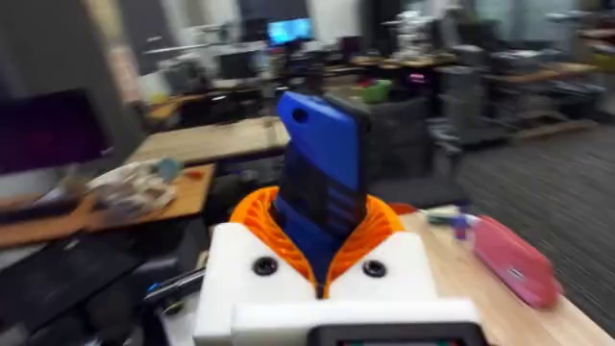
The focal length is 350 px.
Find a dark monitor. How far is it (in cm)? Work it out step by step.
Position in the image: (52, 134)
Edge pixels: (45, 95), (56, 166)
Apparent size = sqrt((56 - 45)^2 + (166 - 95)^2) = 72 px
Physical size ≈ 31.9 cm
Depth = focal length * physical size / apparent size = 350 * 31.9 / 72 = 155.1 cm
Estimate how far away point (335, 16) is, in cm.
597.4
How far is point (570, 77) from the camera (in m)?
3.69
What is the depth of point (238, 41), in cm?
520.0
